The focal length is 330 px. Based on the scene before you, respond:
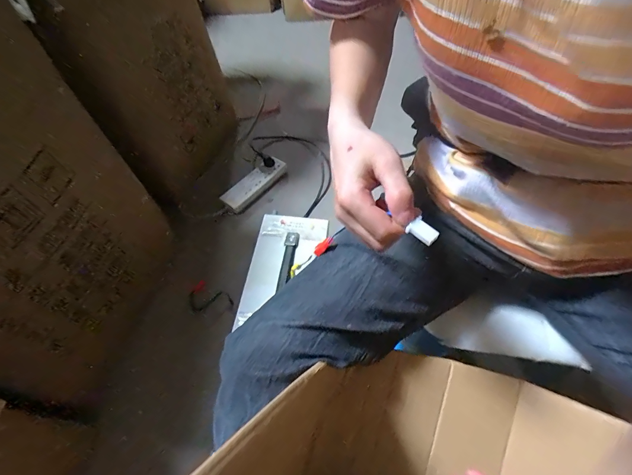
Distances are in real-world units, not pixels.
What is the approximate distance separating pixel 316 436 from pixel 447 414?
0.575ft

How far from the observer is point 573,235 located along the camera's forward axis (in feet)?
1.005

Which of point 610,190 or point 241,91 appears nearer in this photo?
point 610,190

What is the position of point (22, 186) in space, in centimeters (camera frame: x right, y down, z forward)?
(-35.7, -6.3, 40.3)

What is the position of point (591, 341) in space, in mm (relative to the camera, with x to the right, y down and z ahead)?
(302, 114, 363)

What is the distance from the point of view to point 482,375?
43.4 centimetres

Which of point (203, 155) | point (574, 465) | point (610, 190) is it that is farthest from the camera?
point (203, 155)

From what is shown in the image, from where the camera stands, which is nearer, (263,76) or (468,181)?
(468,181)

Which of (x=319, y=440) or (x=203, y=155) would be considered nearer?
(x=319, y=440)

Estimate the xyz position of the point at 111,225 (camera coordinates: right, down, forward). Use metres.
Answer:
(-0.409, -0.024, 0.662)

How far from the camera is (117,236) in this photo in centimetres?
68.7

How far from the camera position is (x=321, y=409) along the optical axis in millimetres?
411

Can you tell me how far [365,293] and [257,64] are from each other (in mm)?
1480

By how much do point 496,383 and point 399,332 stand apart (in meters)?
0.163

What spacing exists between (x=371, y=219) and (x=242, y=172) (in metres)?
1.085

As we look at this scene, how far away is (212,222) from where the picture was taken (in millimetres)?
907

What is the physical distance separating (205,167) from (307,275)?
0.813 meters

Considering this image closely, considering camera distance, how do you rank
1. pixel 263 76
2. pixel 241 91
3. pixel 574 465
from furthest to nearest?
pixel 263 76, pixel 241 91, pixel 574 465

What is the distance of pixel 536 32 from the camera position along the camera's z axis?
0.621 ft

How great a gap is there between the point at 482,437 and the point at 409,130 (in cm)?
43.8

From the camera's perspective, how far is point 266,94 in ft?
4.643

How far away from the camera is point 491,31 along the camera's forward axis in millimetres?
205

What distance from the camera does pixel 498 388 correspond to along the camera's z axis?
0.430 metres
